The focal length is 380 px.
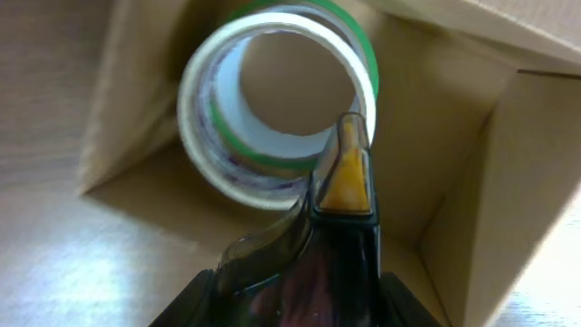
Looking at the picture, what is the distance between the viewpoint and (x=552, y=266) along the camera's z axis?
0.839 ft

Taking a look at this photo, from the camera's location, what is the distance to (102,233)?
290 mm

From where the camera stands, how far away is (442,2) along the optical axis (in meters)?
0.140

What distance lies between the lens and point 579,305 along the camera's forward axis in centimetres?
26.2

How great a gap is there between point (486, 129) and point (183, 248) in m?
0.225

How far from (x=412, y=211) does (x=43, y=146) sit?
266 millimetres

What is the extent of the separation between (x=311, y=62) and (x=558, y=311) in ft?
0.813

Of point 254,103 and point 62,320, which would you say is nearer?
point 254,103

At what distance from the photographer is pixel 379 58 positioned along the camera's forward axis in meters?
0.228

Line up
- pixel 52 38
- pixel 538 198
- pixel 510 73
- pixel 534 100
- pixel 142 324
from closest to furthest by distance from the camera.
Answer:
pixel 538 198 < pixel 534 100 < pixel 510 73 < pixel 52 38 < pixel 142 324

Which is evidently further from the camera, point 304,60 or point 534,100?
point 304,60

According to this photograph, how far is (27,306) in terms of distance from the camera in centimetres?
32.2

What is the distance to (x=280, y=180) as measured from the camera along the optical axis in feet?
0.663

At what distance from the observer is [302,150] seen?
0.217m

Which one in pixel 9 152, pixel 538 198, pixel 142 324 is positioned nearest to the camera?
pixel 538 198

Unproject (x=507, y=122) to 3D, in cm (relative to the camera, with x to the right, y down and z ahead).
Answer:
(12.2, -2.3, 20.6)

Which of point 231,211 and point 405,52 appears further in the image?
point 405,52

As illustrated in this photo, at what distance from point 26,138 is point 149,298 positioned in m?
0.151

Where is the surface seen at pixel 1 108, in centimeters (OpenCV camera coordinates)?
(-20.6, -3.9, 26.9)

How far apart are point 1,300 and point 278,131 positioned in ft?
0.925

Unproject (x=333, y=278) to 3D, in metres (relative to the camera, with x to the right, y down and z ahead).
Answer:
(0.008, 0.022, 0.074)

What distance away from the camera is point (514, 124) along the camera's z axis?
19.8 centimetres

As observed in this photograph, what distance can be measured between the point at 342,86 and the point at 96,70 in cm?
16.4
